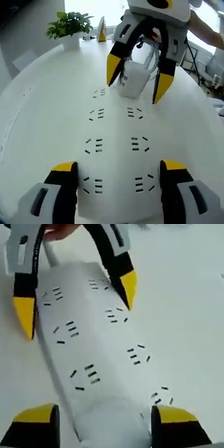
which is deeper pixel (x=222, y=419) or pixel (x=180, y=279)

Pixel (x=180, y=279)

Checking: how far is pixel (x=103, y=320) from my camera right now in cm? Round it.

Approx. 17 cm

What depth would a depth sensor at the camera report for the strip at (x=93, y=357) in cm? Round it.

Approx. 15 cm

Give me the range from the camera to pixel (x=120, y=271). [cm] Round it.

Approx. 17 cm

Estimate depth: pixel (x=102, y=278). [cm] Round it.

Approx. 20 cm

